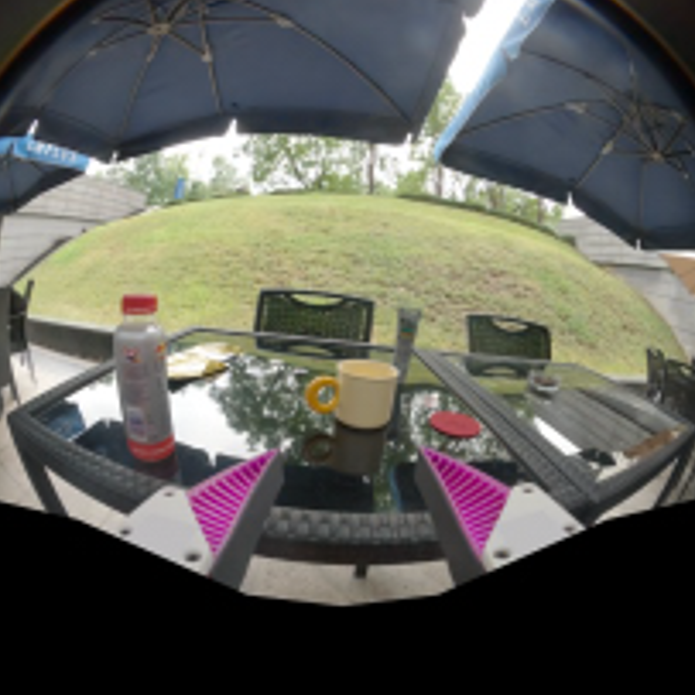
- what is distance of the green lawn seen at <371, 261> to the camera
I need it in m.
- 3.908 m
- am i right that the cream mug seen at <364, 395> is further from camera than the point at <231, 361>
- Nope
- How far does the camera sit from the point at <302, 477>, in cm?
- 29.3 cm
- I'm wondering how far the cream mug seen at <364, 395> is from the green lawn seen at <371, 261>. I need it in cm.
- 372.6 cm
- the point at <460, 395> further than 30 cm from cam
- Yep
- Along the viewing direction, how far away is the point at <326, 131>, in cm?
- 155.8 cm
